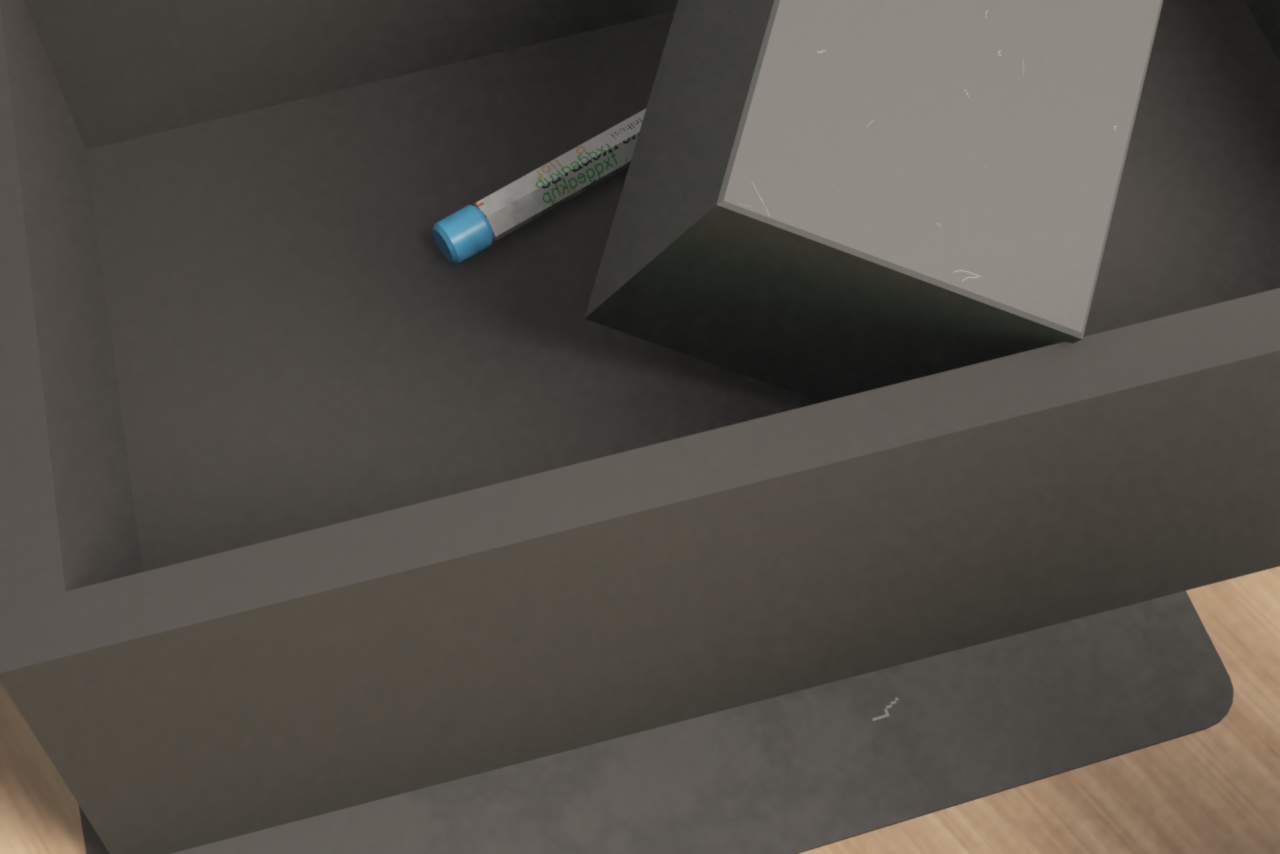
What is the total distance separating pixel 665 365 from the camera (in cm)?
49.5

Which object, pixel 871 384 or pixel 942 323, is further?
pixel 871 384

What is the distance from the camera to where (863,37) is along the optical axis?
1.291ft

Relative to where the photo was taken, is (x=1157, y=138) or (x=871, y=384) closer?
(x=871, y=384)

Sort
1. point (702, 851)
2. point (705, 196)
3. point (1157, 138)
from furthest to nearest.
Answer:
point (1157, 138)
point (702, 851)
point (705, 196)

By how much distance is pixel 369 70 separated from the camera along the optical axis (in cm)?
54.9

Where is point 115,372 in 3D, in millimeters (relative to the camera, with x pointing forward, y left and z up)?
(506, 116, 12)

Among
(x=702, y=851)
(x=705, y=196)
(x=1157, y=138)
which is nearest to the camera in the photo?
(x=705, y=196)

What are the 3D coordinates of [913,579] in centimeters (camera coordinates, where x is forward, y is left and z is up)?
(42.6, -5.1, -2.8)

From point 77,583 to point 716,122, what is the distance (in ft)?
0.452

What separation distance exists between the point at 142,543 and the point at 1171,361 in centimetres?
21.6

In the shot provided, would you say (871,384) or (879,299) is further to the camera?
(871,384)

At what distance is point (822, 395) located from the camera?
0.472 m

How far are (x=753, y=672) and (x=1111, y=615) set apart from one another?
73 millimetres

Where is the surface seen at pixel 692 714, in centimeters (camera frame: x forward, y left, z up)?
(44.6, -1.0, -5.6)

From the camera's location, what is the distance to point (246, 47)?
534mm

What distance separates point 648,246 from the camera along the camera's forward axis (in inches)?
16.78

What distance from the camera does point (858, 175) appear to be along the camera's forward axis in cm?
38.9

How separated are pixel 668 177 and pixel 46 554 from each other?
0.434 feet

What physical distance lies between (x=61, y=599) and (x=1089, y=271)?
0.184 metres

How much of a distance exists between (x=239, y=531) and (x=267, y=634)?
9.3cm

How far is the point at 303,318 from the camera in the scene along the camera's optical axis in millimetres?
511

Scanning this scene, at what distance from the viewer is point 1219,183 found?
51.1cm
